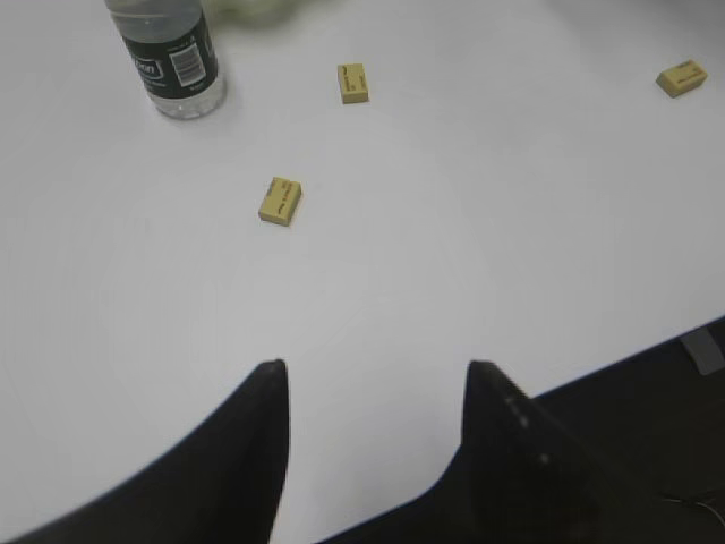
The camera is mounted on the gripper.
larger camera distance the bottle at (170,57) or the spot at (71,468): the bottle at (170,57)
